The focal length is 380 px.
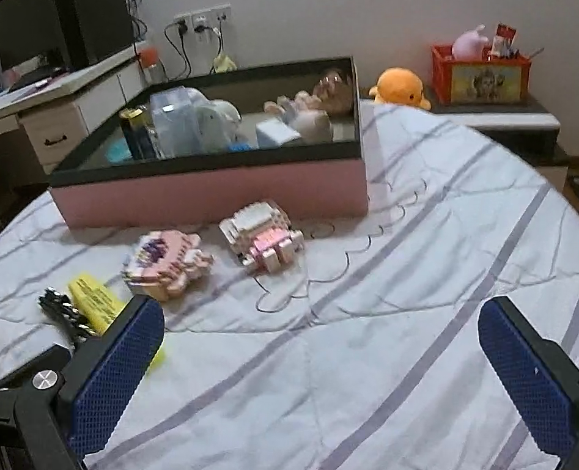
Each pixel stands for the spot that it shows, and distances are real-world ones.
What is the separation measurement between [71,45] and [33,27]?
1.399ft

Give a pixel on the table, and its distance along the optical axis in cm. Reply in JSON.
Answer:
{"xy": [387, 385], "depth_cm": 16.3}

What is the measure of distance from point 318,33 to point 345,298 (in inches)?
50.28

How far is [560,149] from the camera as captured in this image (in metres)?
1.01

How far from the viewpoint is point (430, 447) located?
0.439 ft

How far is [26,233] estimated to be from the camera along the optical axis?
325 millimetres

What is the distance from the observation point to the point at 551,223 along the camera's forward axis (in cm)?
21.5

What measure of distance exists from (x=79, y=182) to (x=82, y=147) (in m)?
0.08

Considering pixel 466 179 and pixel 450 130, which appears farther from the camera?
pixel 450 130

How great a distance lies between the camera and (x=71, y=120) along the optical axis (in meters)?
1.00

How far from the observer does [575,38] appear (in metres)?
1.01

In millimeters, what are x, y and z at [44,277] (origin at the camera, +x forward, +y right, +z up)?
(267, -205, -41)

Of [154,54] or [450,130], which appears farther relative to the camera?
[154,54]

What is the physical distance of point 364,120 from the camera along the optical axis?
38.3cm

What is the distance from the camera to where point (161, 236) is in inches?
9.86

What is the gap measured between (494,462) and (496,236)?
0.15 meters

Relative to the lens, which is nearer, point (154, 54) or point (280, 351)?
point (280, 351)

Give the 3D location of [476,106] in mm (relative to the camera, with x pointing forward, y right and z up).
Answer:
(1077, 613, 414)
